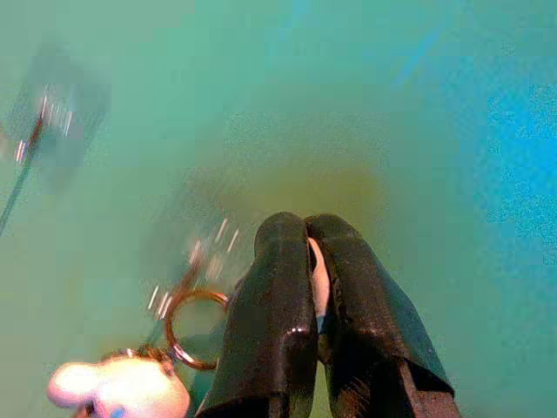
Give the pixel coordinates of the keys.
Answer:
(196, 318)

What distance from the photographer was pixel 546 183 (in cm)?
9.7

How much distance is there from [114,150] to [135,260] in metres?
0.046

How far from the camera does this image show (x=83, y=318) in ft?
0.518

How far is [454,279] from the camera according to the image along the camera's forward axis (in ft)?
0.337

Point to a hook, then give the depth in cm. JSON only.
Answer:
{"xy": [187, 277], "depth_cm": 13.5}

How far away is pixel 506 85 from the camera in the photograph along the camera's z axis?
0.099m

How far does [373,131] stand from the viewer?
11.0cm

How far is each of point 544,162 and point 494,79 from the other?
0.088ft

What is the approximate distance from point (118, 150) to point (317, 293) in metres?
0.108

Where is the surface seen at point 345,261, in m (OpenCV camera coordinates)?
(0.014, 0.012, 0.071)

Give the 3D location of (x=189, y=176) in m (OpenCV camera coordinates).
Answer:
(-0.033, -0.010, 0.132)

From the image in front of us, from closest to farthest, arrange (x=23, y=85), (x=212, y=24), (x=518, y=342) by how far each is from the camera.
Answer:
(x=518, y=342) → (x=212, y=24) → (x=23, y=85)

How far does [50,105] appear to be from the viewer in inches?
5.98

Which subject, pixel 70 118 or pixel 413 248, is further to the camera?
pixel 70 118

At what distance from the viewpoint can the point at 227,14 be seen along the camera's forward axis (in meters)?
0.121

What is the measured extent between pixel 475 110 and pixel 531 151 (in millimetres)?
19

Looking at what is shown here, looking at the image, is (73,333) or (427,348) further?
(73,333)

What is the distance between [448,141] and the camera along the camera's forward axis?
0.103 metres
